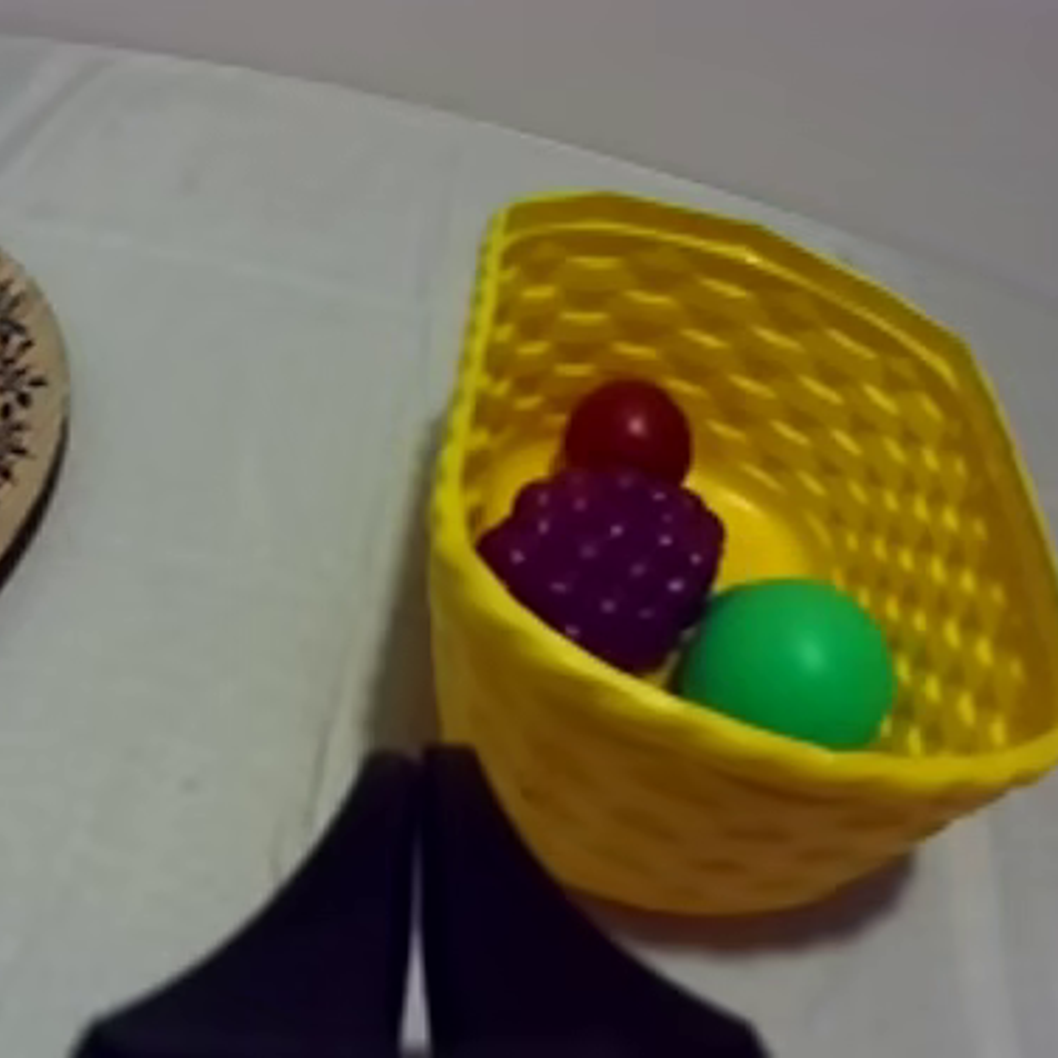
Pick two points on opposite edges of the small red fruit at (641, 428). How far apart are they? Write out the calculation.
Physical span ~ 4.4 cm
Endpoints: (568, 418), (691, 436)
Span in the image = sqrt((691 - 568)**2 + (436 - 418)**2) = 124 px
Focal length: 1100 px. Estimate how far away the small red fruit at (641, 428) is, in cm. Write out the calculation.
Depth = focal length * physical span / span in the image = 1100 * 4.4 / 124 = 39.0 cm
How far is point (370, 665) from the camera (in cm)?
33.5
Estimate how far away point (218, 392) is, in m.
0.404
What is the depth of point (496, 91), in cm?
61.0
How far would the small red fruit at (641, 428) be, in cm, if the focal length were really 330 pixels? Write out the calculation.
Depth = focal length * physical span / span in the image = 330 * 4.4 / 124 = 11.7 cm
